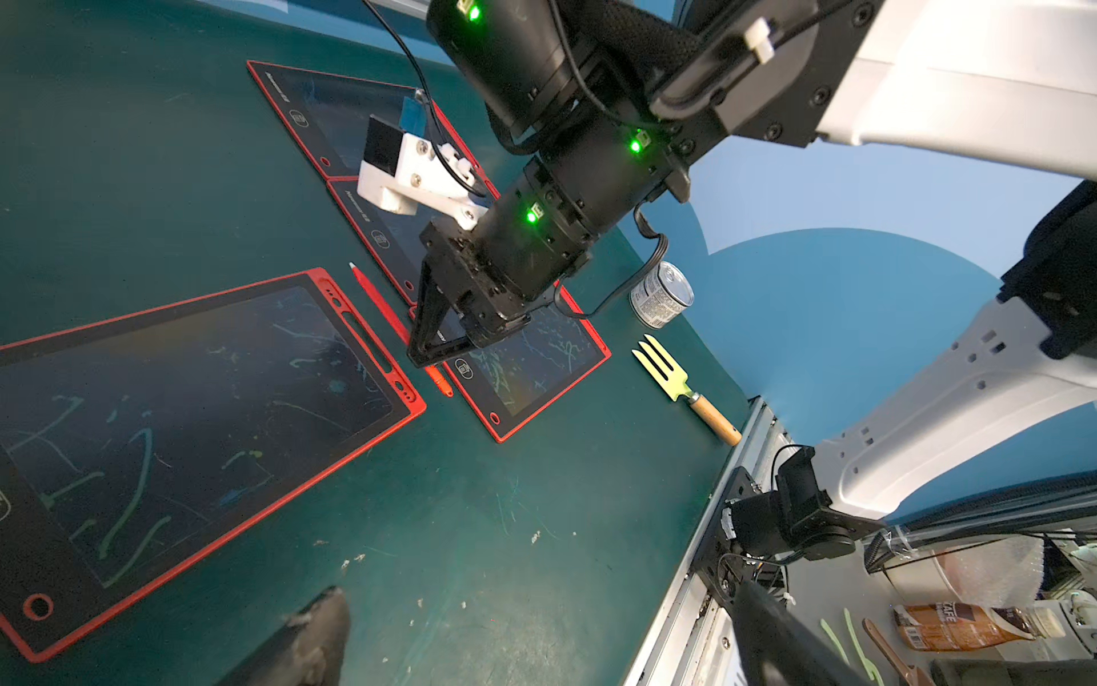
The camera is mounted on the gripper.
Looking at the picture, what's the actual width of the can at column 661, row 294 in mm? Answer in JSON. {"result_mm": 88}
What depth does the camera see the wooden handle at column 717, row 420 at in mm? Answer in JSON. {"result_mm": 527}
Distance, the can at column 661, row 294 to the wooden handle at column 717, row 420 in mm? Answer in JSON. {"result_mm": 179}
